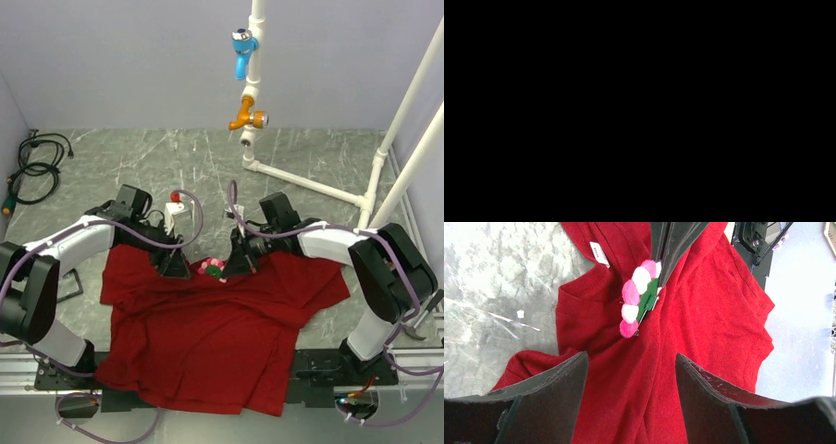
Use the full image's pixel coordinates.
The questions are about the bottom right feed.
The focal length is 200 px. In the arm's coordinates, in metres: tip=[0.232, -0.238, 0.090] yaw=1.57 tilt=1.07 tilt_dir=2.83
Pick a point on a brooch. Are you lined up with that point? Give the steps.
Brooch: at (640, 298)
Where the gripper would land if lowered vertically: (607, 356)
Offset right in the image ≈ 0.007 m
Offset up in the image ≈ 0.046 m
Image right, in the arm's axes = (cos(yaw), sin(yaw)) = (cos(1.57), sin(1.57)) = (0.001, 1.000)
Image up, in the arm's axes = (-sin(yaw), cos(yaw)) = (-1.000, 0.001)
Move = offset right × image right + offset up × image up = 0.007 × (0.001, 1.000) + 0.046 × (-1.000, 0.001) = (-0.046, 0.007) m
Target = tip + move = (0.232, -0.238) + (-0.046, 0.007) = (0.186, -0.231) m
Distance to move = √((-0.046)² + 0.007²) = 0.047 m
Lined up (within 0.02 m)? 0.047 ≥ 0.02, so no
